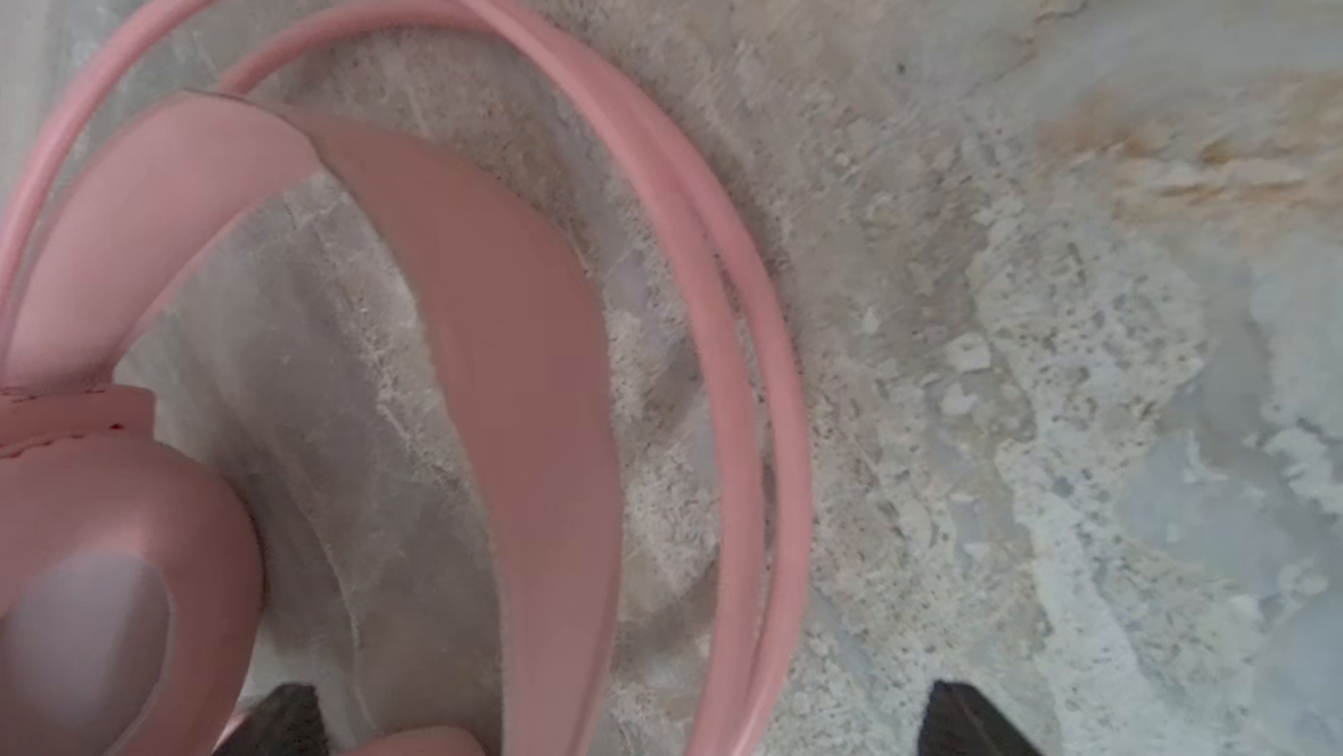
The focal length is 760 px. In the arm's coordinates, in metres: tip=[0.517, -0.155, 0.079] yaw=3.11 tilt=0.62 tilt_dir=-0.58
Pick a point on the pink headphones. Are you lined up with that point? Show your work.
Pink headphones: at (38, 477)
Going straight down, the gripper lands at: (768, 532)
Error right in the image: about -0.146 m
Error up in the image: about 0.000 m
Image right, in the arm's axes = (cos(yaw), sin(yaw)) = (cos(3.11), sin(3.11)) = (-1.000, 0.032)
Image up, in the arm's axes = (-sin(yaw), cos(yaw)) = (-0.032, -1.000)
Move = error right * image right + error up * image up = -0.146 * (-1.000, 0.032) + 0.000 * (-0.032, -1.000) = (0.146, -0.005) m
New position = tip + move = (0.517, -0.155) + (0.146, -0.005) = (0.663, -0.160) m
Length of the move = sqrt(0.146^2 + (-0.005)^2) = 0.146 m
Lined up (within 0.02 m)? 0.146 >= 0.02, so no
